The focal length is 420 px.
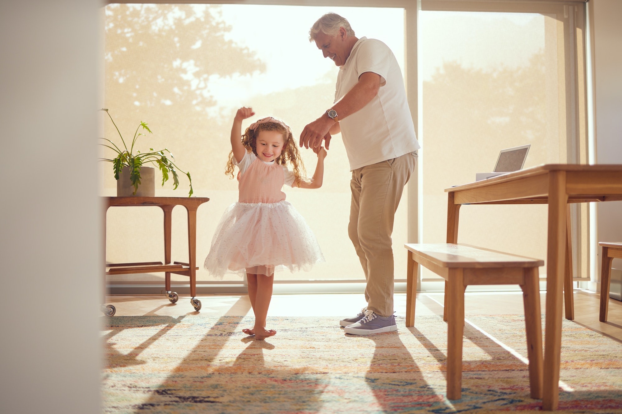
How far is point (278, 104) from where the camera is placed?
10.3 ft

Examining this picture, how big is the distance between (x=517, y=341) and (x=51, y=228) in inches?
71.3

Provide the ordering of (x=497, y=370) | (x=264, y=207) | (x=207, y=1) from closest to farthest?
(x=497, y=370) < (x=264, y=207) < (x=207, y=1)

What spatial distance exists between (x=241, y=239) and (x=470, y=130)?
7.12 feet

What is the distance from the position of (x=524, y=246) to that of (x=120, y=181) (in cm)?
285

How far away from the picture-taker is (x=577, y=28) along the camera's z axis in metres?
3.23

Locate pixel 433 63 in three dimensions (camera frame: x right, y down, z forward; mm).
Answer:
(912, -1073, 3174)

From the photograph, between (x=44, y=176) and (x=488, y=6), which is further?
(x=488, y=6)

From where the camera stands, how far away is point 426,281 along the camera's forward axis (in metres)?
3.17

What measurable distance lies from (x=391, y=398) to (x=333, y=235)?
6.67ft

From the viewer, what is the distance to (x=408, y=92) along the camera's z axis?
10.3 feet

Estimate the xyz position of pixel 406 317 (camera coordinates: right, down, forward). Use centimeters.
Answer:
(46, 53, 203)

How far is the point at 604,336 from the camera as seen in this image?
6.05 ft

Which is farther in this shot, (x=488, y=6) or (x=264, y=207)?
(x=488, y=6)

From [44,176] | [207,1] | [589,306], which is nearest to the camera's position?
[44,176]

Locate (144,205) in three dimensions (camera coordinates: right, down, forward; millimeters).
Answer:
(-971, -9, 2482)

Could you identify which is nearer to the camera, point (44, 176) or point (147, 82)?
point (44, 176)

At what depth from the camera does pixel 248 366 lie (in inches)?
57.2

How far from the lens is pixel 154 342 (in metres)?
1.77

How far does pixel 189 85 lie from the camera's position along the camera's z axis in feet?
10.1

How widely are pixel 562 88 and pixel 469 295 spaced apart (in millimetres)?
1728

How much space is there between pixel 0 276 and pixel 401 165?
5.48ft

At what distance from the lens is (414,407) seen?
3.65 ft
